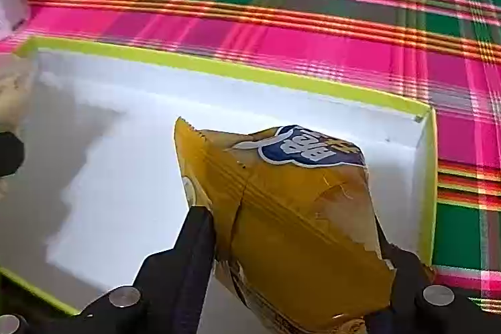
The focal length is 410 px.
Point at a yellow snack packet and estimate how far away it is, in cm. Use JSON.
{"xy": [286, 218], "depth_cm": 9.6}
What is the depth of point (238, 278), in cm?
10.8
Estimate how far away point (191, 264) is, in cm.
9.0
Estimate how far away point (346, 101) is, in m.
0.221
